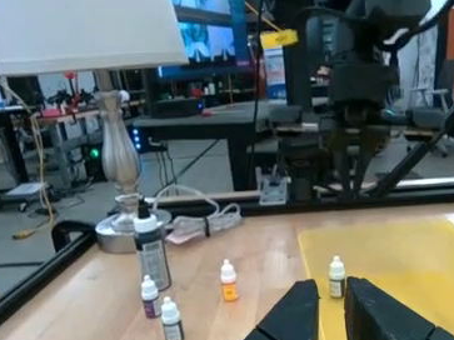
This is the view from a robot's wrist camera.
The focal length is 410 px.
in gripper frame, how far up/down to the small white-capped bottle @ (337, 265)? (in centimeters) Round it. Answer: 16 cm down.
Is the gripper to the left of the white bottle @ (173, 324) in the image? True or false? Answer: False.
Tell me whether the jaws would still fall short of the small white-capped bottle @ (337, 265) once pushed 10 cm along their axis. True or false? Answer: True.
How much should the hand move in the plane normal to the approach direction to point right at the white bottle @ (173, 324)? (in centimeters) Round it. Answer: 13 cm left and 18 cm down.
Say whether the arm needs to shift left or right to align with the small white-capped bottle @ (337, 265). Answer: Right.
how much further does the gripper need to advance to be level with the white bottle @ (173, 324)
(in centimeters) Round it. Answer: About 25 cm.
